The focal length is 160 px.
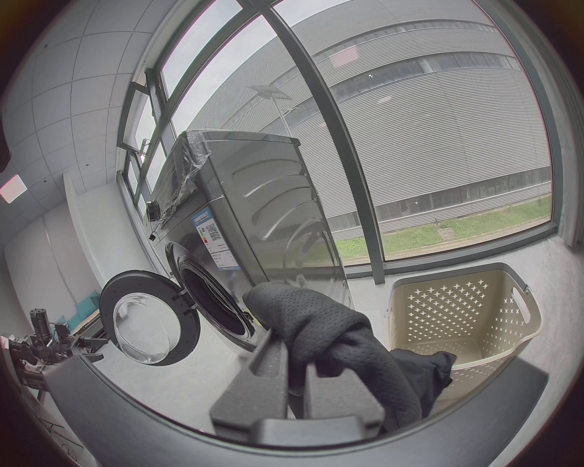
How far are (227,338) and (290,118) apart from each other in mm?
1143

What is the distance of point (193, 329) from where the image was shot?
0.53 metres

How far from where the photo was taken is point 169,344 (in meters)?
0.46

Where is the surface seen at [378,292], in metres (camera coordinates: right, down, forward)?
(0.475, 0.328, 0.776)

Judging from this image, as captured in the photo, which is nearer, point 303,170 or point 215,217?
point 215,217

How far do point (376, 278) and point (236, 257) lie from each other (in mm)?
849

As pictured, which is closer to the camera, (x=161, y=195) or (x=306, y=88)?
(x=161, y=195)

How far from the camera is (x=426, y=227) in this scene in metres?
0.70

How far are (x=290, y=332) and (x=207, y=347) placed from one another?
118.0cm

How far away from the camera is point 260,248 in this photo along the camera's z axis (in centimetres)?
26.4

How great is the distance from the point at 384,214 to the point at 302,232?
0.60 m

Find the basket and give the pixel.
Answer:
(463, 305)

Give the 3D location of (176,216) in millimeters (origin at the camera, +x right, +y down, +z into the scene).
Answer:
(-226, -34, 267)

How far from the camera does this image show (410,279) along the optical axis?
0.37 m

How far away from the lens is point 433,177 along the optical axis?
585mm

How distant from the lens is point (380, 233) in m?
0.80

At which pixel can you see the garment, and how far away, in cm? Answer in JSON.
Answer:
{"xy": [328, 335], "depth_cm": 6.1}

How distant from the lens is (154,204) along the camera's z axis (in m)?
0.32

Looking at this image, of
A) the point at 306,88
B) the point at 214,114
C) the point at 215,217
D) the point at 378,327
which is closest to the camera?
the point at 215,217
